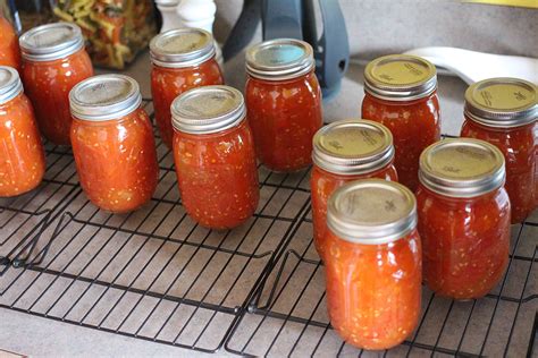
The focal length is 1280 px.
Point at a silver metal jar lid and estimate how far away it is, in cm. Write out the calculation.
Location: (371, 212)
Endpoints: (327, 213), (415, 210)
Span in the image = sqrt((415 - 327)^2 + (213 - 210)^2) = 88 px
Real span: about 7.3 cm
Depth = focal length * real span / span in the image = 1280 * 7.3 / 88 = 106.2 cm
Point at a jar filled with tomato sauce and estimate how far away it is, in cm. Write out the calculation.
Location: (372, 263)
Endpoints: (370, 179), (377, 349)
Span in the image = sqrt((377 - 370)^2 + (349 - 179)^2) = 170 px
Real span: about 14.2 cm
Depth = focal length * real span / span in the image = 1280 * 14.2 / 170 = 106.9 cm
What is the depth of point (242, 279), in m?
1.224
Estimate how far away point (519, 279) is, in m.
1.186
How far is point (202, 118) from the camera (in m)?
1.193
